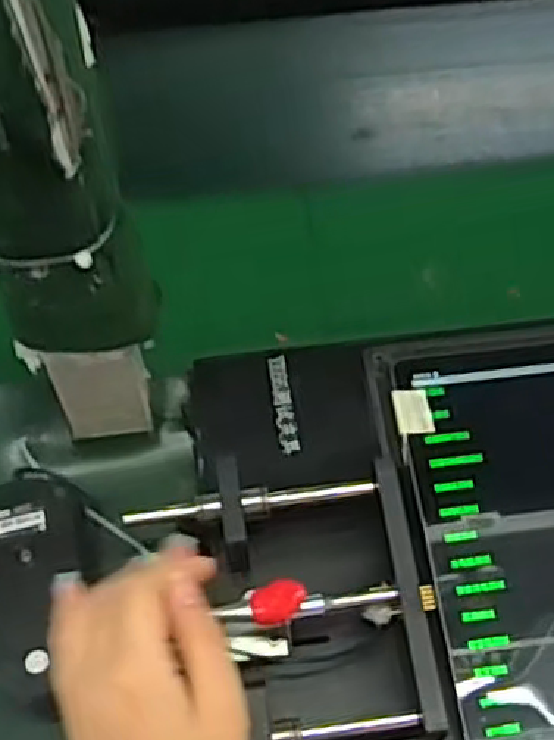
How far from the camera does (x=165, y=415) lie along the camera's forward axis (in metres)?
0.505

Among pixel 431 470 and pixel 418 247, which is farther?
pixel 418 247

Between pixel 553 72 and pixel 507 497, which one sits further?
pixel 553 72

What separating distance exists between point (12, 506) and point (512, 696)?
0.828ft

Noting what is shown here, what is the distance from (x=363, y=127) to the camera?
687mm

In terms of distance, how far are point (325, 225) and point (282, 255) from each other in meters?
0.035

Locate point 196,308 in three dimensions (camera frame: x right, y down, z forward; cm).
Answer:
(-4.8, -3.5, 59.2)

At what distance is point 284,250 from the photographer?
61.7cm

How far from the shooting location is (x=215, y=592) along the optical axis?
0.447 m

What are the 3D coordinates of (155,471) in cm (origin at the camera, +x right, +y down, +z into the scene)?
(-6.4, 5.5, 50.2)

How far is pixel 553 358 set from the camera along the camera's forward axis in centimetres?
49.2

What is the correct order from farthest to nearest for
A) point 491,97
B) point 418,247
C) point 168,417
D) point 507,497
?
point 491,97 > point 418,247 > point 168,417 > point 507,497

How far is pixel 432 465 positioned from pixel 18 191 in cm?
22.8

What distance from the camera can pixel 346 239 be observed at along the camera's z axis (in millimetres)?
615

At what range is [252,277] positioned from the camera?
60.8 centimetres

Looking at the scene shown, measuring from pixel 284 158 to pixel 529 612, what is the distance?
1.236 ft

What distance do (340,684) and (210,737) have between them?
10.2 cm

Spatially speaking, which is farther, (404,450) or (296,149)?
(296,149)

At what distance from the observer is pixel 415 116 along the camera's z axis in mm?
675

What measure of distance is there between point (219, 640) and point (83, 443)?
0.176m

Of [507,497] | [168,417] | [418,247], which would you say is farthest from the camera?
[418,247]

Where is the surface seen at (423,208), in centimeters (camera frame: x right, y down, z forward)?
(9.3, -9.9, 61.5)

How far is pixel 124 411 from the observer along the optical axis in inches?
19.05
